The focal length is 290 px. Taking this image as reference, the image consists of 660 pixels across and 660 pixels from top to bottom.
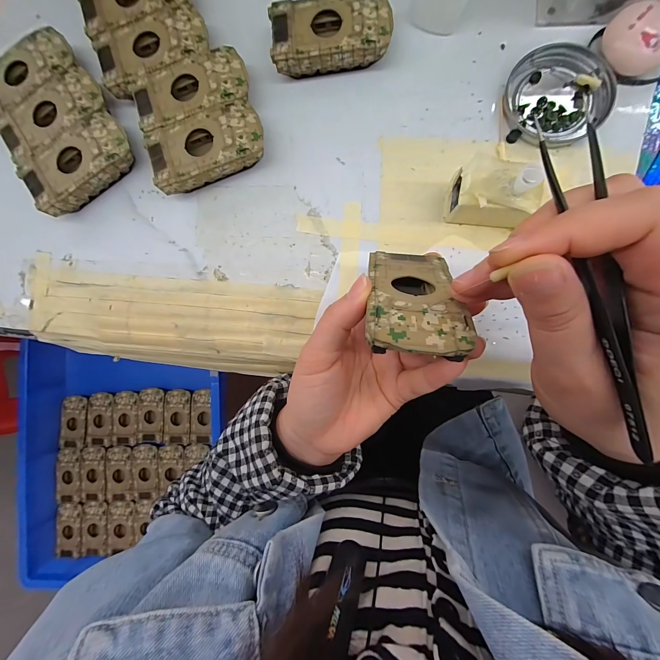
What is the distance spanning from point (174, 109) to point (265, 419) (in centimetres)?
26.4

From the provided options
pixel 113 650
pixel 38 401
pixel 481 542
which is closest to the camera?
pixel 113 650

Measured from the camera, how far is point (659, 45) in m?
0.214

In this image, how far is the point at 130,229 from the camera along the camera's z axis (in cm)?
27.1

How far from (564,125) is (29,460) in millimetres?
875

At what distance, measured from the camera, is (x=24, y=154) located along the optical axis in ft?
0.849

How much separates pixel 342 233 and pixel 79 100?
0.844ft

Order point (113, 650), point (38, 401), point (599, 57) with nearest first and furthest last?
point (113, 650), point (599, 57), point (38, 401)

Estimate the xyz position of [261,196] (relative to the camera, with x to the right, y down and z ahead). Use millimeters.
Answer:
(-61, -118, 261)

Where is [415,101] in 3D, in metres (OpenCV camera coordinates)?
(0.072, -0.194, 0.250)

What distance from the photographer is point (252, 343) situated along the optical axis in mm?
248

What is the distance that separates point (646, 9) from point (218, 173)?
34.1cm

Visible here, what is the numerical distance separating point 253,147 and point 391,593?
322 millimetres

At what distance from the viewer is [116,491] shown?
0.549 m

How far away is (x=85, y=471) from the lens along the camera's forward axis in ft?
1.821

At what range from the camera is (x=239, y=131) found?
24.1 centimetres

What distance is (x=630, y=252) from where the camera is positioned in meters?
0.094

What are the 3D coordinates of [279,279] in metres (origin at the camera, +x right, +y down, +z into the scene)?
(-0.044, -0.044, 0.256)

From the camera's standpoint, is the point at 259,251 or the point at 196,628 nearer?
the point at 196,628

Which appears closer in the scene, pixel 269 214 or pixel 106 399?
pixel 269 214

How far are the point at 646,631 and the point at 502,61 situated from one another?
381 millimetres

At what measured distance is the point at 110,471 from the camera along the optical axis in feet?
1.799

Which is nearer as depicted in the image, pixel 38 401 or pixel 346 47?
pixel 346 47
